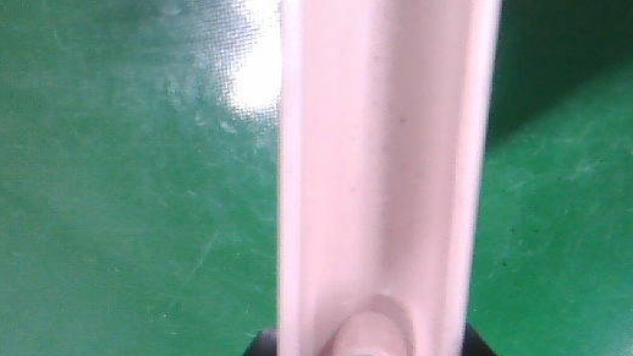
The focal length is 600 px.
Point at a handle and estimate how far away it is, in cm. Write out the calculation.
Location: (380, 195)
Edges: (280, 242), (472, 244)
Size in the image = √((472 - 280)² + (244 - 242)²) = 192 px
True size ≈ 3.3 cm
Depth = focal length · true size / size in the image = 600 · 3.3 / 192 = 10.3 cm
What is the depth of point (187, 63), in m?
0.17
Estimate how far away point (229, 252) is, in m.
0.21
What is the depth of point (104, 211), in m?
0.21
